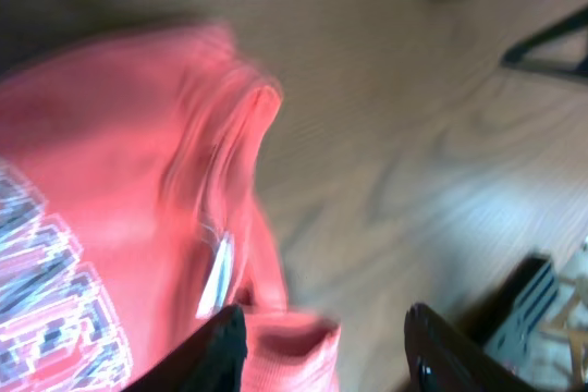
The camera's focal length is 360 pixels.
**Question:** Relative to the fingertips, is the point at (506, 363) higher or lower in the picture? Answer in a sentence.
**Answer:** The point at (506, 363) is lower in the picture.

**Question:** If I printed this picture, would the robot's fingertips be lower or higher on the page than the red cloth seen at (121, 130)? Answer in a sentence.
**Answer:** In the picture, the robot's fingertips appear lower than the red cloth seen at (121, 130).

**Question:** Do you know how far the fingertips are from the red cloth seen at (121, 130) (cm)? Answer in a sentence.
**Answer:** The straight-line distance between the gripper tips and the red cloth seen at (121, 130) is 15.9 cm.

